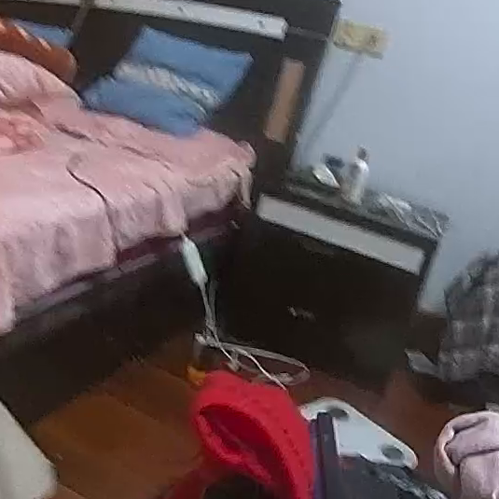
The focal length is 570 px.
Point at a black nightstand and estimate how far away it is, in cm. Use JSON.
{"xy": [323, 277], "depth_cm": 149.1}
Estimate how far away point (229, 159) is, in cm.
161.3
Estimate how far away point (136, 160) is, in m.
1.391
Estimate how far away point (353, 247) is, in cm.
144.2
